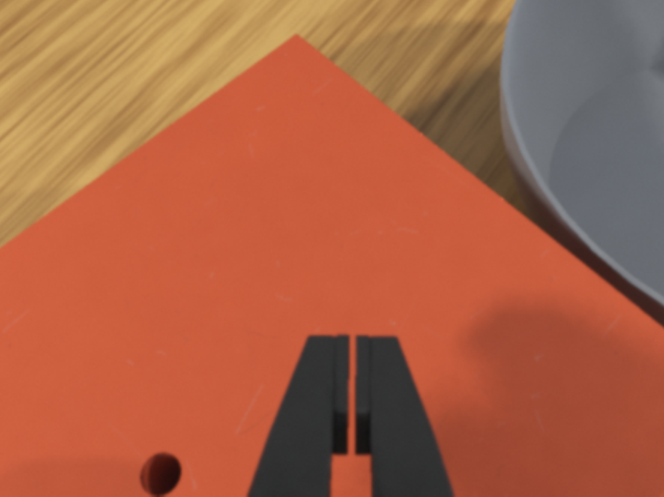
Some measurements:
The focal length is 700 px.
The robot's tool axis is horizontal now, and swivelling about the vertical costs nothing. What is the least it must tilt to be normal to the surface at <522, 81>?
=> 18°.
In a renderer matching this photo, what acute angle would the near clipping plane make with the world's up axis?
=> 64°.
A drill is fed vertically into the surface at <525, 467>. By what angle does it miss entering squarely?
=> 0°.
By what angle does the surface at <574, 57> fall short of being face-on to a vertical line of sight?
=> 62°.
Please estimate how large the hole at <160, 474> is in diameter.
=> 0.9 centimetres.
